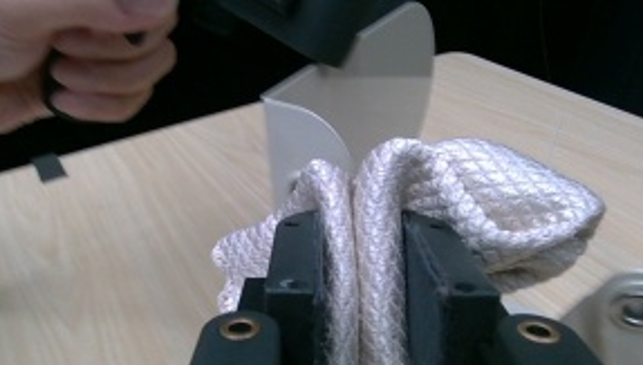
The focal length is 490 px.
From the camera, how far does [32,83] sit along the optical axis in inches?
7.49

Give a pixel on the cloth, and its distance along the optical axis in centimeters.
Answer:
(476, 186), 8.5 centimeters

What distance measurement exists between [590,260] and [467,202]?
0.284 meters

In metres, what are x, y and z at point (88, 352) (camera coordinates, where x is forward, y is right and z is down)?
(0.259, -0.128, 0.094)

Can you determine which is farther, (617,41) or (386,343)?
(617,41)

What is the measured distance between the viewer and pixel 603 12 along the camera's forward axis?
56.22 inches

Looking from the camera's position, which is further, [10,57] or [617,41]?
[617,41]

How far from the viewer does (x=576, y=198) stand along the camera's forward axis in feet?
0.293

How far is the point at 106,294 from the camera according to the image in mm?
296

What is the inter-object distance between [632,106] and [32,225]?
1653mm

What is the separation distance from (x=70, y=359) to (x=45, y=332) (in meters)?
0.029

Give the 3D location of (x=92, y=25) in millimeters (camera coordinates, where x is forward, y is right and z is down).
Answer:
(160, -74, -51)

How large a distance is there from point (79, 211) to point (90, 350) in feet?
0.463

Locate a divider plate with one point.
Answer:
(357, 104)

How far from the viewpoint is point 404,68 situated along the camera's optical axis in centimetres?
19.2

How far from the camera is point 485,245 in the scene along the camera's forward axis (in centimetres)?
8.3

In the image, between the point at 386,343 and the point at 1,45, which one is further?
the point at 1,45

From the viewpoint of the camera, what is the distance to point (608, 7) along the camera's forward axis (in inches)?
55.90

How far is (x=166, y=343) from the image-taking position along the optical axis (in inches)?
10.42
